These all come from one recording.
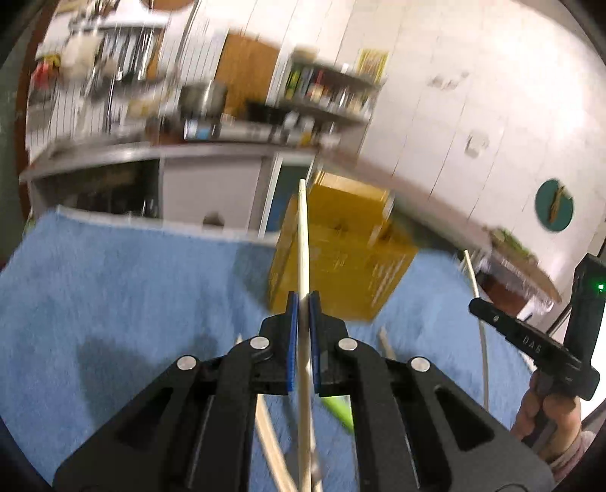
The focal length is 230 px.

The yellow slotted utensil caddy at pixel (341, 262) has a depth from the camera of 24.3 centimeters.
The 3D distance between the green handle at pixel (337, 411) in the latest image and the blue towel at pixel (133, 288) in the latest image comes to 27.5 centimeters.
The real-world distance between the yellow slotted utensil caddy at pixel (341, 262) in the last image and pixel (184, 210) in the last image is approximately 97.8 centimeters.
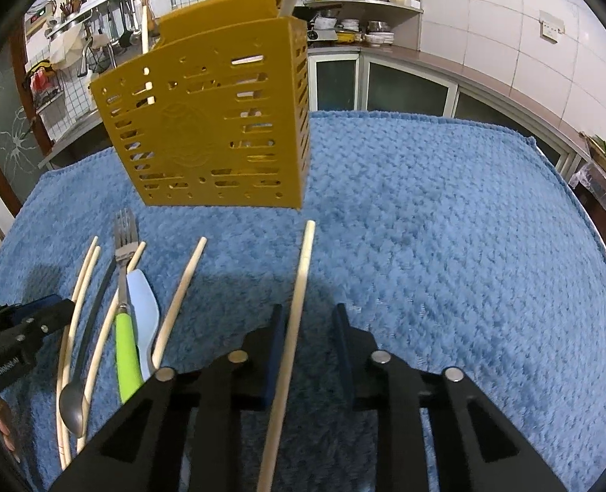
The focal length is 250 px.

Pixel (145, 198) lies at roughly 19.0 centimeters from the camera.
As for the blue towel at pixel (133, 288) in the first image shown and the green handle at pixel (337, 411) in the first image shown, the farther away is the blue towel.
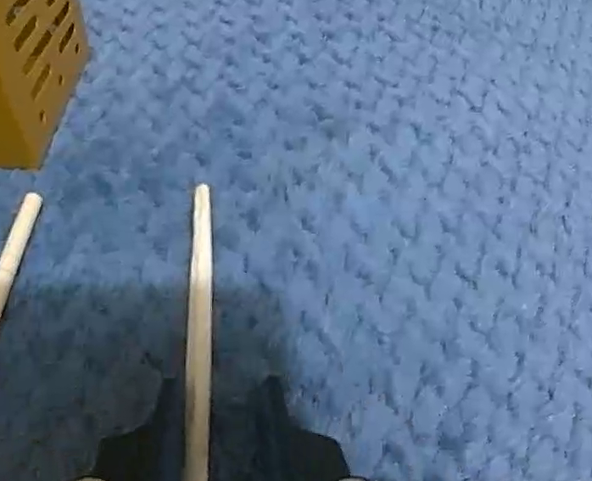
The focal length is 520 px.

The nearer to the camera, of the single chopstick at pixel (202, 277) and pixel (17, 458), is pixel (17, 458).
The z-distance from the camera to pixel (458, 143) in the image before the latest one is 24.5 centimeters.
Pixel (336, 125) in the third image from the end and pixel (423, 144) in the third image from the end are 76.4 centimeters apart.
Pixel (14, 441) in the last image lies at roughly 11.5 centimeters from the camera.
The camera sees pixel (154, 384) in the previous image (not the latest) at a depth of 5.8 centimeters.
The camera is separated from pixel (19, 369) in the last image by 12.7 centimeters.
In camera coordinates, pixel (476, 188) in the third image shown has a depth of 18.0 centimeters.
